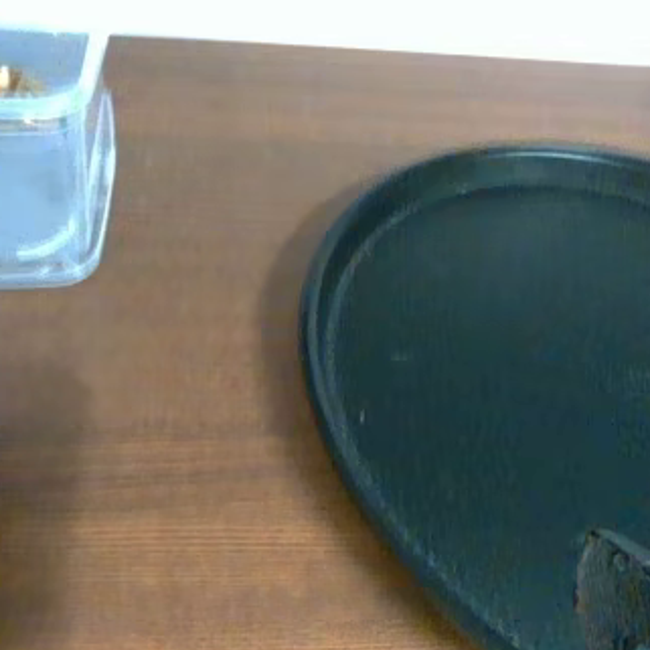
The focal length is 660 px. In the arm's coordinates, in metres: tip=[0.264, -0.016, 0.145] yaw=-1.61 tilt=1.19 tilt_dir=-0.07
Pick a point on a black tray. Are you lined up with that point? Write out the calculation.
Black tray: at (606, 349)
Where the gripper would land if it went straight down: below the image
Offset right in the image: about 0.196 m
Offset up in the image: about 0.191 m
Image right, in the arm's axes = (cos(yaw), sin(yaw)) = (cos(-1.61), sin(-1.61)) = (-0.039, -0.999)
Image up, in the arm's axes = (-sin(yaw), cos(yaw)) = (0.999, -0.039)
Move = offset right * image right + offset up * image up = 0.196 * (-0.039, -0.999) + 0.191 * (0.999, -0.039) = (0.183, -0.203) m
Target = tip + move = (0.264, -0.016) + (0.183, -0.203) = (0.447, -0.219) m
Distance to move = sqrt(0.183^2 + (-0.203)^2) = 0.273 m
Lined up (within 0.02 m)? 0.273 >= 0.02, so no
